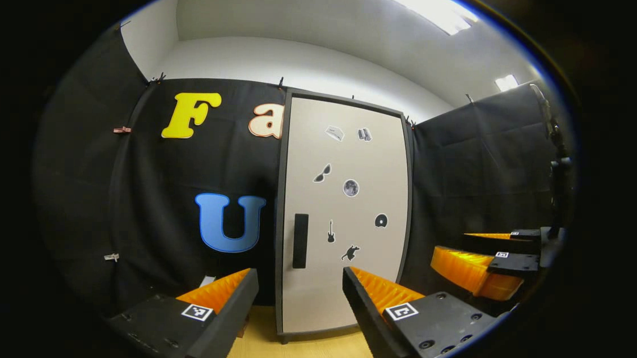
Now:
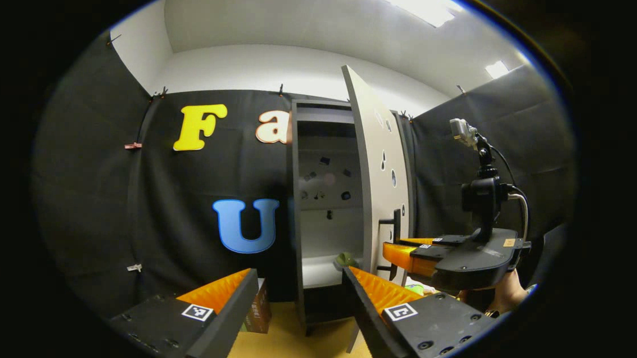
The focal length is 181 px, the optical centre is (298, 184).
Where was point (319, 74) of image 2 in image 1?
[319, 70]
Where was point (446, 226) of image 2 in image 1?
[439, 237]
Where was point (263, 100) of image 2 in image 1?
[261, 92]
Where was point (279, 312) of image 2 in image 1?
[255, 317]
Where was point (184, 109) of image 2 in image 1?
[177, 96]
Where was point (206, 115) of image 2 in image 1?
[199, 103]
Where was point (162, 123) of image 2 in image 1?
[154, 109]
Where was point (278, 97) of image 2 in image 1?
[277, 90]
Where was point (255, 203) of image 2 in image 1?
[240, 200]
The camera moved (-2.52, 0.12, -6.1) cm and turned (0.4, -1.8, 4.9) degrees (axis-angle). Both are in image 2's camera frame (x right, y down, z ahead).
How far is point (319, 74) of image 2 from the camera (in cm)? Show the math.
In image 1: (319, 70)
Lens distortion: too large to triangulate
Depth ≈ 132.2 cm
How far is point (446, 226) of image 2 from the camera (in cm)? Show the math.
In image 1: (439, 237)
Lens distortion: too large to triangulate
Depth ≈ 96.8 cm
